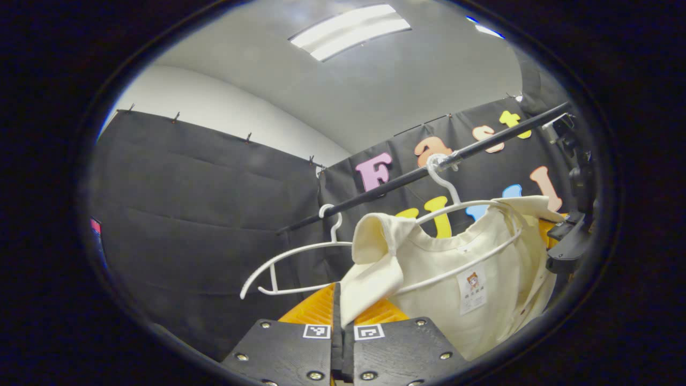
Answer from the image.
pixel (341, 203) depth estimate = 37.4 centimeters
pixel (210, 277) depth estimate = 51.3 centimeters
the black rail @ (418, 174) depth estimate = 27.8 centimeters
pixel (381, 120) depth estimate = 245.1 centimeters
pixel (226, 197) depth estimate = 79.6 centimeters
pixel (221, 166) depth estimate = 85.2 centimeters
